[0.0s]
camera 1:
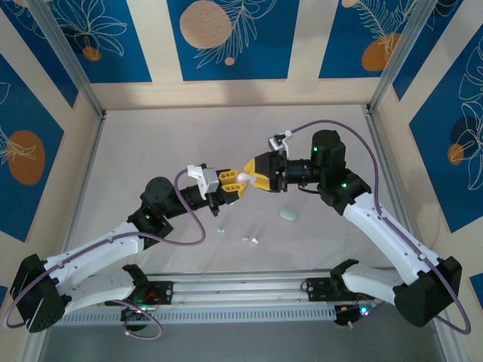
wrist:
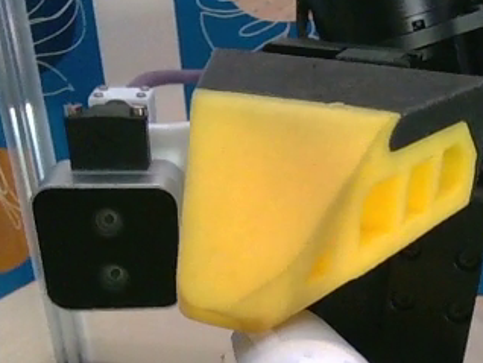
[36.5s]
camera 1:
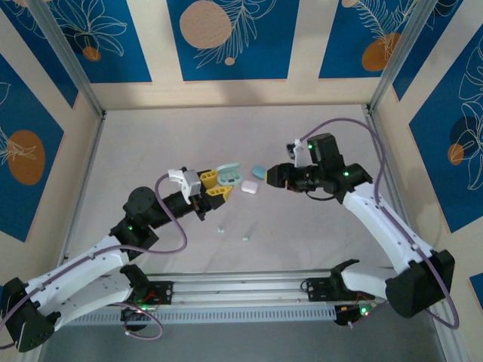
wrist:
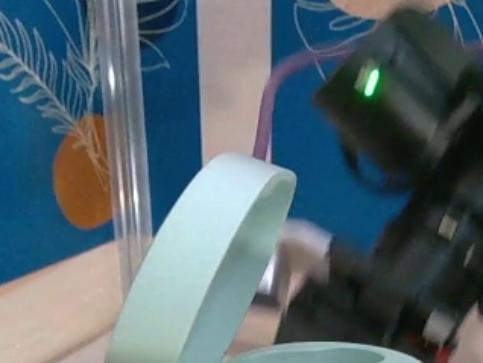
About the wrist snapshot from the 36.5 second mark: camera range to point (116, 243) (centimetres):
94.3
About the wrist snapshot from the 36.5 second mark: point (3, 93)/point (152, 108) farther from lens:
point (152, 108)
